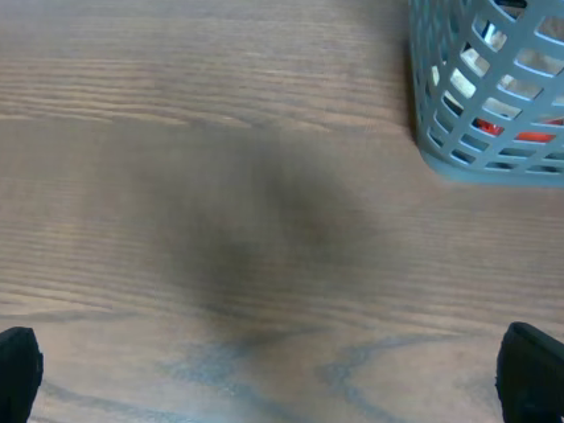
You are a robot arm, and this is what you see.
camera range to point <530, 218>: 38.0cm
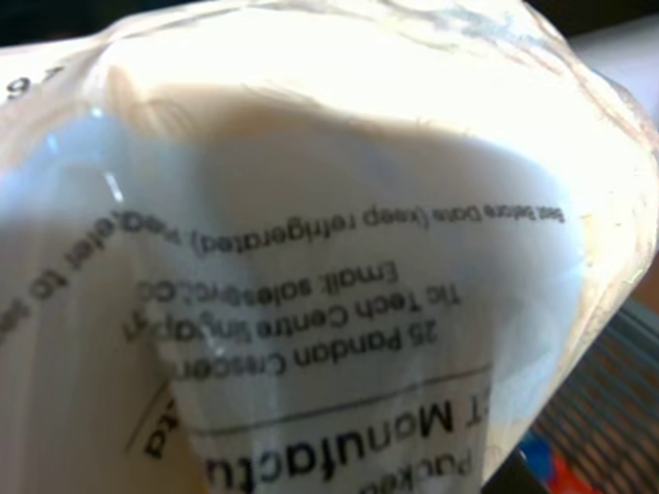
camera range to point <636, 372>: 38.7cm
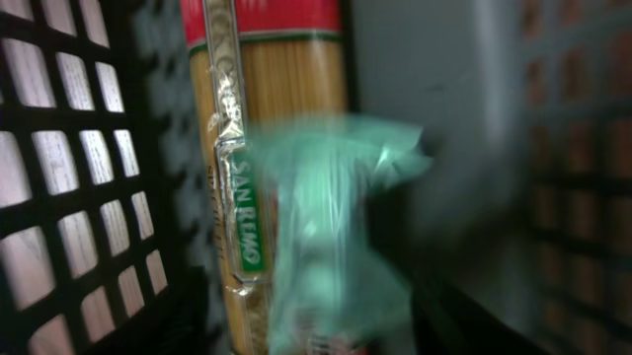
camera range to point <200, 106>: 17.6cm
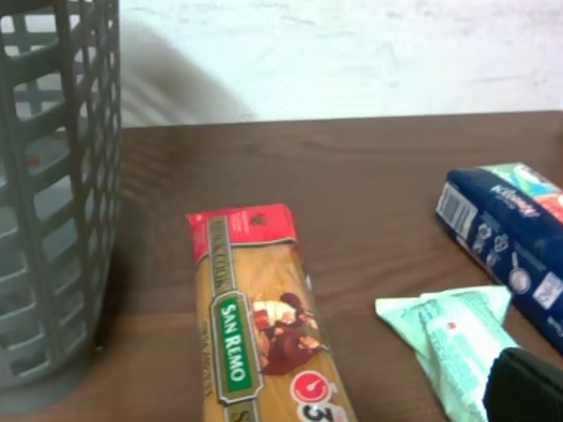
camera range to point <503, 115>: 68.9cm
